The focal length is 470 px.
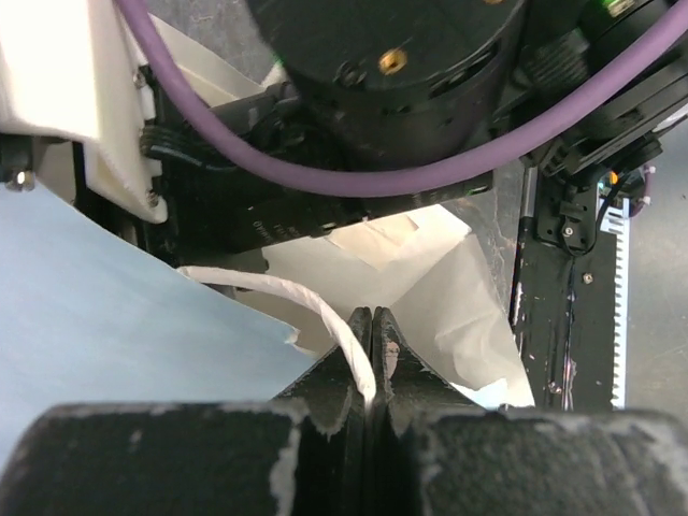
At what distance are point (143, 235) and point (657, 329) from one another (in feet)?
1.735

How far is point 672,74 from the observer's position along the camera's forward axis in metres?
0.140

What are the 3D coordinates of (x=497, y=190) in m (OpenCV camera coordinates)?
(0.172, -0.075, 0.510)

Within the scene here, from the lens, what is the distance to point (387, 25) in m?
0.084

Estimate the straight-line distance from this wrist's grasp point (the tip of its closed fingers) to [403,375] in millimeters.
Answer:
59

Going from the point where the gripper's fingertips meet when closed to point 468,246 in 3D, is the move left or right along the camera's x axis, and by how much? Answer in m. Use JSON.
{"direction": "right", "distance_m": 0.056}

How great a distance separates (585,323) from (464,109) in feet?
1.460

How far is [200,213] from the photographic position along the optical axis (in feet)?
0.535

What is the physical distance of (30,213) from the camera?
12.8cm

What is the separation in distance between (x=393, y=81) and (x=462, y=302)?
0.585 ft

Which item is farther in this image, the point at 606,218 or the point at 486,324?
the point at 606,218

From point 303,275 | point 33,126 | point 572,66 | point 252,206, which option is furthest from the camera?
point 303,275

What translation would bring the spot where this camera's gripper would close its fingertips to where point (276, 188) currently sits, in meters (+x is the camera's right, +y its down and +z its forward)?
(-0.032, -0.042, 0.010)

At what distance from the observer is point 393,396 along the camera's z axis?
3.12 inches

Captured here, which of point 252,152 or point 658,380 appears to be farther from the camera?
point 658,380

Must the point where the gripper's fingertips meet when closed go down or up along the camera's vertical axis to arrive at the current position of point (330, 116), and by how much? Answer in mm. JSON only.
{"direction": "up", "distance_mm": 50}

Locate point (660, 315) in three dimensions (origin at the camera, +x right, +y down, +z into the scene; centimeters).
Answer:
(35.0, 6.4, 48.5)

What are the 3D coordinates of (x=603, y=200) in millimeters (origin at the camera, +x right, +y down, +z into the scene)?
(304, -68, 522)

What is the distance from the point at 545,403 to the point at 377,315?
1.265 ft

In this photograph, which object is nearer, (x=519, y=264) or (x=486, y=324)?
(x=486, y=324)

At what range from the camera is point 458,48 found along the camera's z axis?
0.082m

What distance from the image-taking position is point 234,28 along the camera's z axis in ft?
1.742

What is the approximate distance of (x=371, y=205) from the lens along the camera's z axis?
0.164 meters

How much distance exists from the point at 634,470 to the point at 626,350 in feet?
1.728

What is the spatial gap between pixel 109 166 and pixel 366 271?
0.529 feet

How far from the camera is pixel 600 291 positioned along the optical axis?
48.3 cm

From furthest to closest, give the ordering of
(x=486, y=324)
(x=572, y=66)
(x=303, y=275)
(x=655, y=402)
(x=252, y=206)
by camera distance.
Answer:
(x=655, y=402) → (x=303, y=275) → (x=486, y=324) → (x=252, y=206) → (x=572, y=66)
